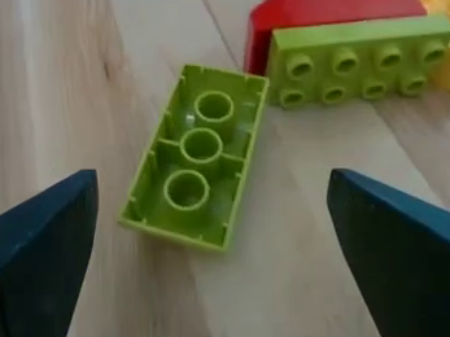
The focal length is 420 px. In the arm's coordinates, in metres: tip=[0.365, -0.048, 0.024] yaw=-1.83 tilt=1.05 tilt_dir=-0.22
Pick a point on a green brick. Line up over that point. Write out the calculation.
Green brick: pixel (188, 184)
Spot straight below the gripper: (220, 217)
Gap right in the image ≈ -0.009 m
Gap up in the image ≈ 0.010 m
Image right, in the arm's axes = (cos(yaw), sin(yaw)) = (cos(-1.83), sin(-1.83)) = (-0.256, -0.967)
Image up, in the arm's axes = (-sin(yaw), cos(yaw)) = (0.967, -0.256)
Move = gap right * image right + gap up * image up = -0.009 * (-0.256, -0.967) + 0.010 * (0.967, -0.256) = (0.012, 0.006) m
Target = tip + move = (0.365, -0.048) + (0.012, 0.006) = (0.377, -0.042) m
Length of the move = sqrt(0.012^2 + 0.006^2) = 0.013 m
Already lined up (within 0.02 m)? 0.013 < 0.02, so yes
